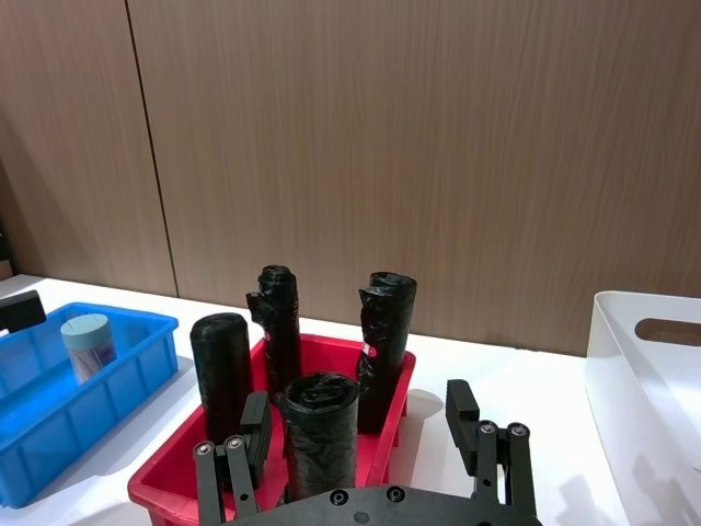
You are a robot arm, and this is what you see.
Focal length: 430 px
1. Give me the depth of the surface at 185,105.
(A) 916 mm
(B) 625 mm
B
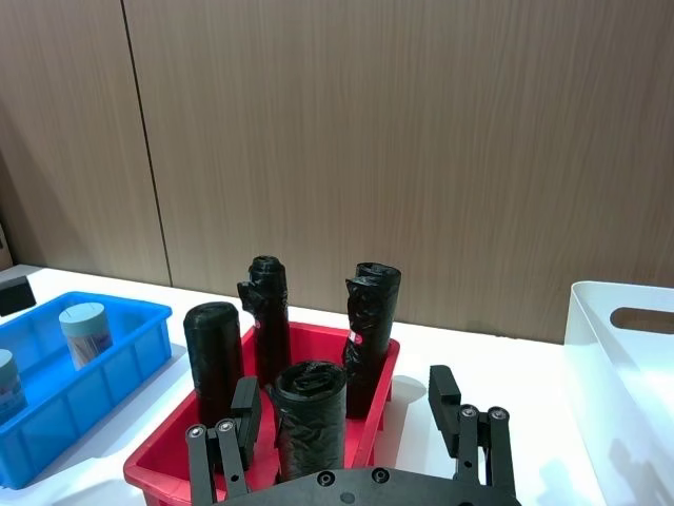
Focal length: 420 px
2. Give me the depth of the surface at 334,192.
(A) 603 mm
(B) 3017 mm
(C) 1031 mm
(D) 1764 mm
A
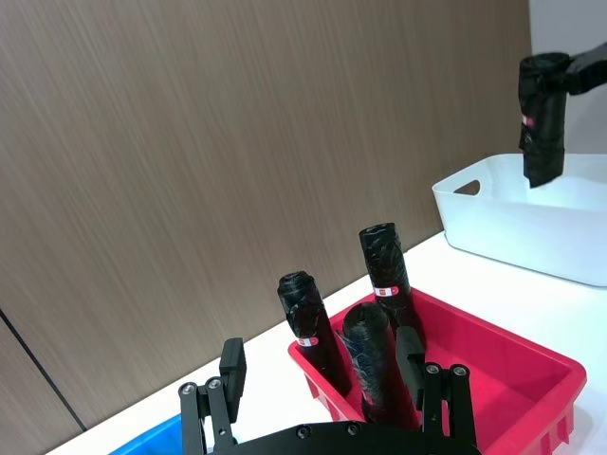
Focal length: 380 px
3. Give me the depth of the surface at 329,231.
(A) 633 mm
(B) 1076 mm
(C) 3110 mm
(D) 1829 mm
A
